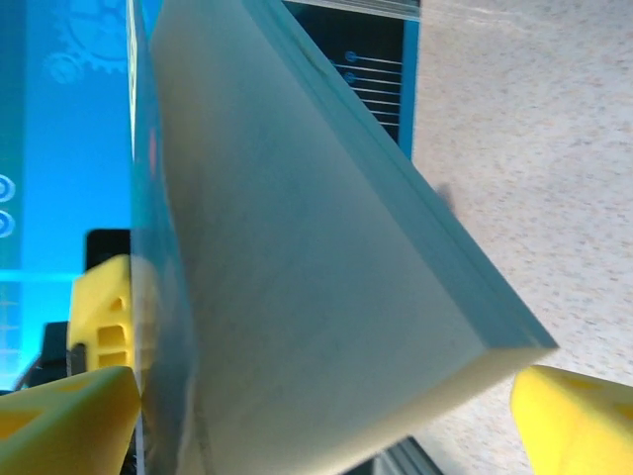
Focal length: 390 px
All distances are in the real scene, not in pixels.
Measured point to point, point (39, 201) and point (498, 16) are 68 centimetres apart.
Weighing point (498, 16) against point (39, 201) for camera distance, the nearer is point (498, 16).
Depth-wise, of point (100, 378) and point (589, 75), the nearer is point (100, 378).
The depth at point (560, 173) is 33 centimetres.
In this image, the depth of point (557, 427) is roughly 8 centimetres.
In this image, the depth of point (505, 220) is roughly 39 centimetres.
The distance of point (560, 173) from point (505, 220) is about 8 centimetres.
